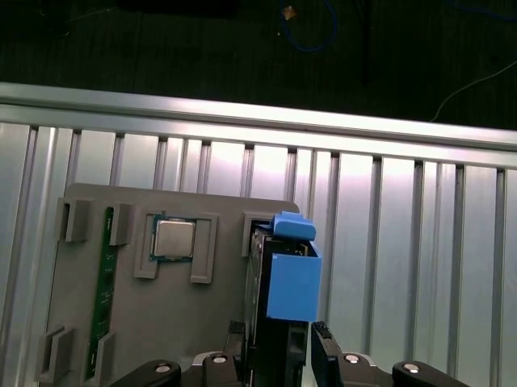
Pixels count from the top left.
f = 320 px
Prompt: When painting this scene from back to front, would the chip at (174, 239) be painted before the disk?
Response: Yes

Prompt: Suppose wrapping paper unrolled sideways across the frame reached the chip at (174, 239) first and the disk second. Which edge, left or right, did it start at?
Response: Left

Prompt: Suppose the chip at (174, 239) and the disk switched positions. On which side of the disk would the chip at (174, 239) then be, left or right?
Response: Right

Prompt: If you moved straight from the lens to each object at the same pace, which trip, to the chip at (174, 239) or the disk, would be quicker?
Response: The disk

